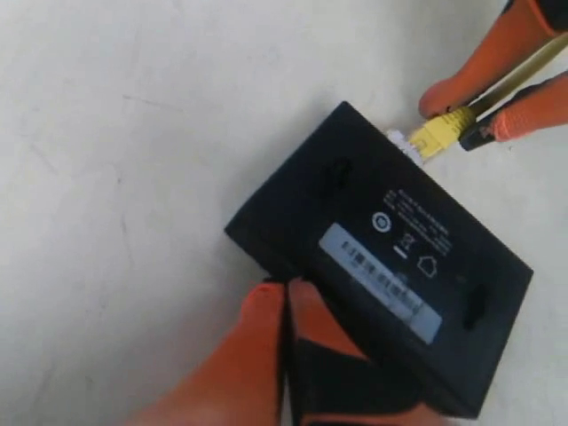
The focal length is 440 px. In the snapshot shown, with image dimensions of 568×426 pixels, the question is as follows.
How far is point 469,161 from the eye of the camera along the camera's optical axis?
181mm

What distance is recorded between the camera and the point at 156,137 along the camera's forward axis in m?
0.137

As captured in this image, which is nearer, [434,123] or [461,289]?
[461,289]

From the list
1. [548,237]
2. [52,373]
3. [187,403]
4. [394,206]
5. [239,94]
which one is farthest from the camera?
[548,237]

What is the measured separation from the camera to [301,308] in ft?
0.317

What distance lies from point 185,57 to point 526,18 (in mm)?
110

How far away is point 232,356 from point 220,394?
0.012m

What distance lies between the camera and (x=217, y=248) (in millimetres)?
131

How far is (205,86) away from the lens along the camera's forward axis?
0.492 ft

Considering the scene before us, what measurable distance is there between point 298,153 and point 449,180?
7.8cm

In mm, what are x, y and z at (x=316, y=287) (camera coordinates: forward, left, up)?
(114, -9, -25)

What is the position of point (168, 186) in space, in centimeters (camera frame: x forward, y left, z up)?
(13.2, 3.5, 0.2)

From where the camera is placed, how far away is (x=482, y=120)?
15.7cm

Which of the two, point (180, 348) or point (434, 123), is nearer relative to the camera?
point (180, 348)

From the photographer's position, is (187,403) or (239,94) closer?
(187,403)

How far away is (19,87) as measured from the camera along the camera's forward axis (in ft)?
0.420

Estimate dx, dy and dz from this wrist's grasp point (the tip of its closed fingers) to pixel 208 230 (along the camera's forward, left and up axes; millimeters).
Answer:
(12, 24, 21)

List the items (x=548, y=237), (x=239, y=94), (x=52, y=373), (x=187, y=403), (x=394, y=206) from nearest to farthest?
(x=187, y=403) → (x=52, y=373) → (x=394, y=206) → (x=239, y=94) → (x=548, y=237)

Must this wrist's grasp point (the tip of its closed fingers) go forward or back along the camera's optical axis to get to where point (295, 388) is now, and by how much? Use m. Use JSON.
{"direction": "back", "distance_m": 0.024}

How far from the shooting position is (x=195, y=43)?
155 millimetres

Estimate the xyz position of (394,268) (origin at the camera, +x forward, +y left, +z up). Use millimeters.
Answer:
(120, -31, -21)

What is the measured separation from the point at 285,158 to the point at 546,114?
0.083 m

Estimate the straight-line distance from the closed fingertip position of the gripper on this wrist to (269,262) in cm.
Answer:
1.4

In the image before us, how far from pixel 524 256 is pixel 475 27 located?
114 millimetres

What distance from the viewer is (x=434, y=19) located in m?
0.207

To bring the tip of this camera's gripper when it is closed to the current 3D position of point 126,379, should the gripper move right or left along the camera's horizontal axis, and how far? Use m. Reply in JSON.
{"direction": "left", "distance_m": 0.041}
